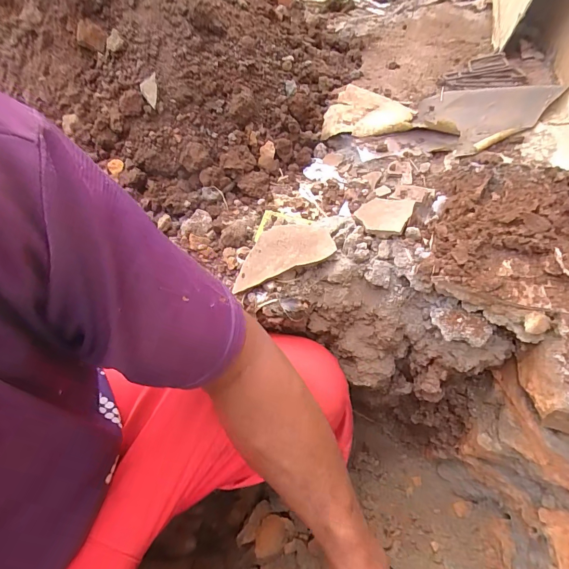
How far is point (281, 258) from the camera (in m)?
0.431
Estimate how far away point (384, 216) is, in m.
0.449
